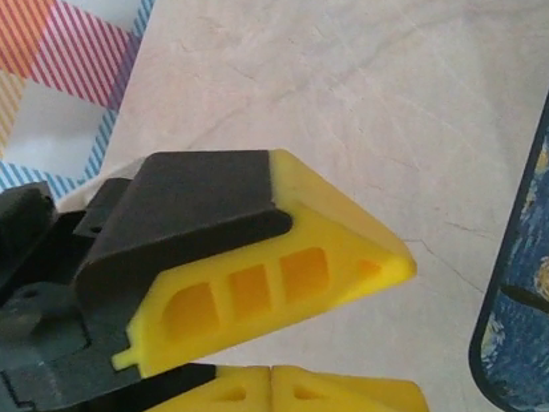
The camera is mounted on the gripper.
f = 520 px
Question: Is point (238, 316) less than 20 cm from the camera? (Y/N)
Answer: Y

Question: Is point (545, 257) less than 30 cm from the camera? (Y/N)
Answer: Y

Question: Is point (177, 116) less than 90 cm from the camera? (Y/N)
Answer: Y

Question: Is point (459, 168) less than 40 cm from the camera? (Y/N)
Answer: Y

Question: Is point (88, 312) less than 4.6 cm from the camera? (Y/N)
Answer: N

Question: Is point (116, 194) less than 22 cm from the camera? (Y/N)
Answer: Y

